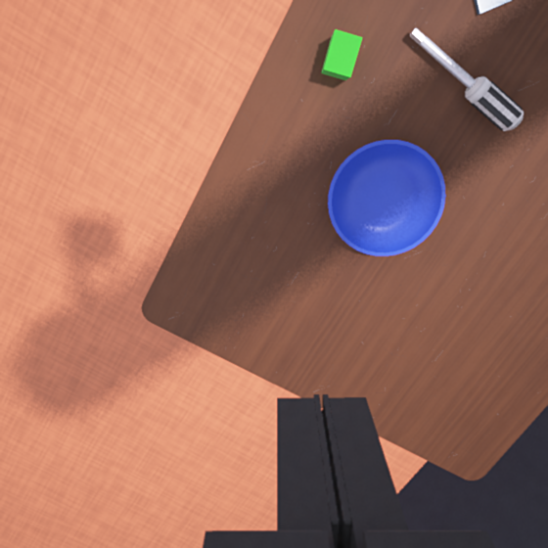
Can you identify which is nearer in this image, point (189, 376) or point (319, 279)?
point (319, 279)

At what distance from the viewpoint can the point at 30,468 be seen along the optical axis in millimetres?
500

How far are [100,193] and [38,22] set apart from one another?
13.8 centimetres

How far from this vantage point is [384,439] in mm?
476

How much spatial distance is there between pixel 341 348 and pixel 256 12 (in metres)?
0.30

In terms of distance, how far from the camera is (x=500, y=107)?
1.151 feet

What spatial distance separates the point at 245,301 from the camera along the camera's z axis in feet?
1.41

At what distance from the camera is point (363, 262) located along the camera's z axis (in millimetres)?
414

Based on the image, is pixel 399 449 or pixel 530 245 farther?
pixel 399 449

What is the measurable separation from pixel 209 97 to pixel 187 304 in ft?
0.61

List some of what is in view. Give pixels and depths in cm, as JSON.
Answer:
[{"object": "screwdriver", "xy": [477, 88], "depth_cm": 34.8}, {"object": "bowl", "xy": [387, 198], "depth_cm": 39.1}, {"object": "block", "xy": [342, 55], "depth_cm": 33.4}]

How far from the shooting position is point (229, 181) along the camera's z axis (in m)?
0.39

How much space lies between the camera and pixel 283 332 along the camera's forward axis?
438mm

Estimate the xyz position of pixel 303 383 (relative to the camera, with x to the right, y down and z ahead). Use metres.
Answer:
(0.030, 0.109, 0.456)

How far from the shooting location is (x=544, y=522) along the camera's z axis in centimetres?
66.0

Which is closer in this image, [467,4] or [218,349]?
[467,4]

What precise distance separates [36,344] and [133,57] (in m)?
0.29

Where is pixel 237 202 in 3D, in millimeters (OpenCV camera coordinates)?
(-32, -63, 400)
